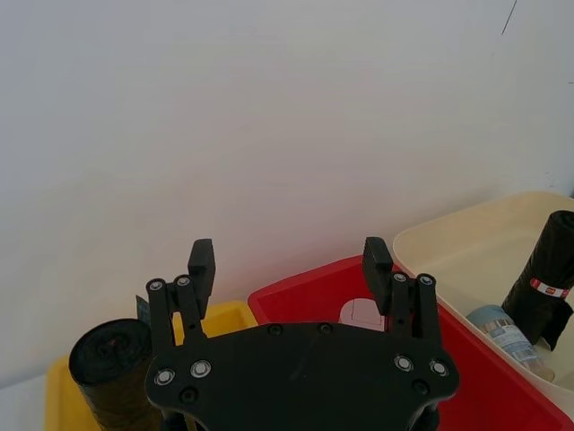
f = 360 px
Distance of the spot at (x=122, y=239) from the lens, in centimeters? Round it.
Around 35 cm.

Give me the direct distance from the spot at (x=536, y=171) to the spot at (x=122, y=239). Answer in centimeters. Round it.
Around 70 cm.

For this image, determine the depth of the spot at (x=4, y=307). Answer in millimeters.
Around 330 mm.

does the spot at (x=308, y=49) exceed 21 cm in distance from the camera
Yes.

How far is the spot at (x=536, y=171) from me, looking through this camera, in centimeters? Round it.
Around 65 cm.

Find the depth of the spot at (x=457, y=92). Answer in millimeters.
Around 455 mm.

